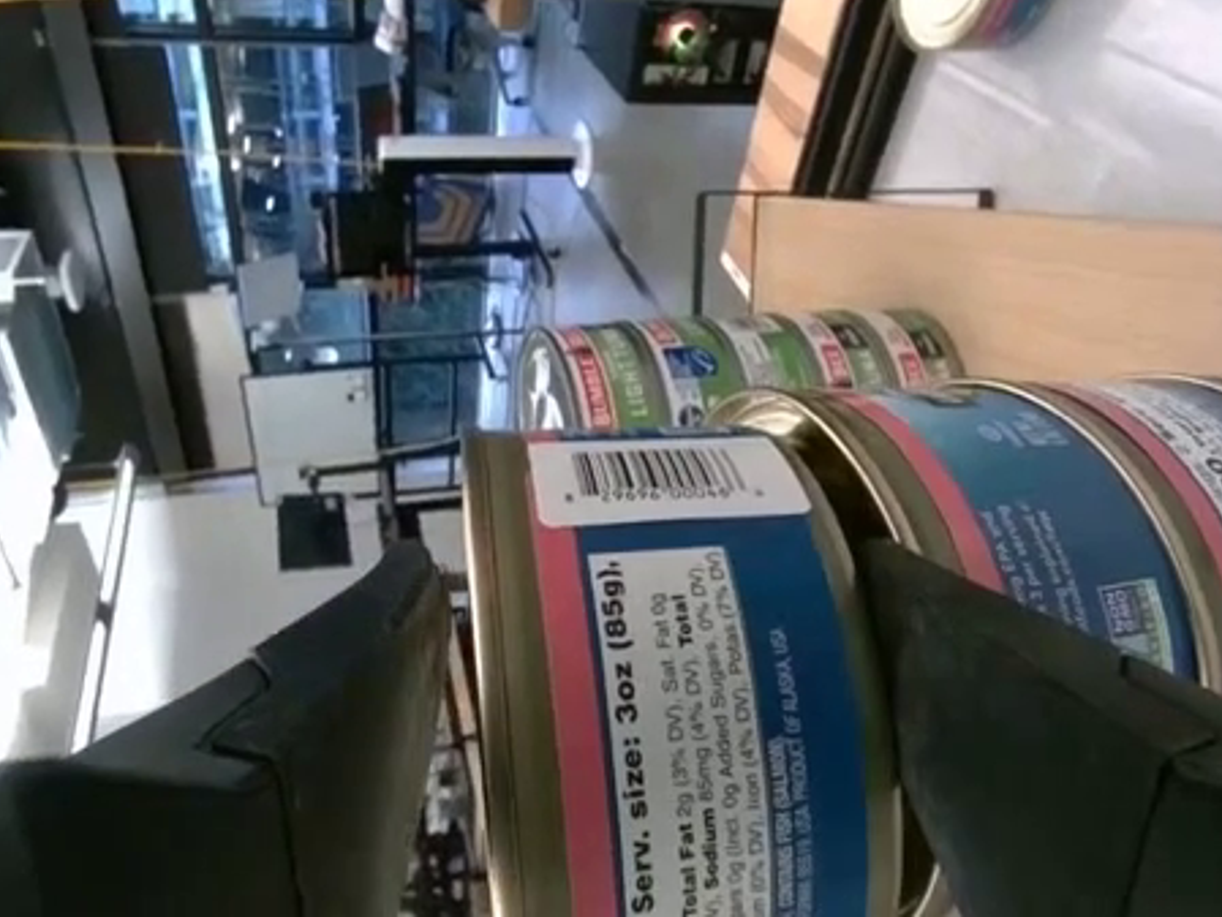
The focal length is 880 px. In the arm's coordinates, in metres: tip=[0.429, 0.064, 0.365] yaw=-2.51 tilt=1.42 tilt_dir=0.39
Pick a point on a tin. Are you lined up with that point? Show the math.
Tin: pixel (689, 782)
Going straight down, the gripper lands at: (1122, 565)
Error right in the image ≈ 0.024 m, ignoring height (the point only appears left of the landing spot because of the viewpoint)
Error up in the image ≈ -0.014 m
Image right, in the arm's axes = (cos(yaw), sin(yaw)) = (cos(-2.51), sin(-2.51)) = (-0.807, -0.590)
Image up, in the arm's axes = (-sin(yaw), cos(yaw)) = (0.590, -0.807)
Move = error right × image right + error up × image up = 0.024 × (-0.807, -0.590) + (-0.014) × (0.590, -0.807) = (-0.028, -0.003) m
Goal = tip + move = (0.429, 0.064) + (-0.028, -0.003) = (0.401, 0.061) m
Distance to move = √((-0.028)² + (-0.003)²) = 0.028 m
Lined up (within 0.02 m)? 0.028 ≥ 0.02, so no
